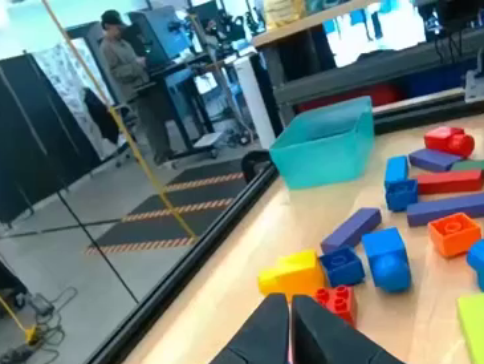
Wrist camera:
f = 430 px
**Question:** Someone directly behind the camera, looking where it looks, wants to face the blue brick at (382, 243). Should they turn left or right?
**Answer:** Right

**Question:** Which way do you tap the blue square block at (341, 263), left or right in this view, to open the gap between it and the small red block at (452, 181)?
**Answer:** Left

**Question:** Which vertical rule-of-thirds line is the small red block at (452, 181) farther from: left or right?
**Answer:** Left

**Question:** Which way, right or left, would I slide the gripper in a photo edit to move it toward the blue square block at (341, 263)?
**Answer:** Right

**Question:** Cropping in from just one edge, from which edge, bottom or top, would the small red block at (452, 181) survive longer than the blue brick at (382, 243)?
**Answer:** Bottom

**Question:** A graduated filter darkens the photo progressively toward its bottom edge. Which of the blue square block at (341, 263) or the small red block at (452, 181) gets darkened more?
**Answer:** The blue square block

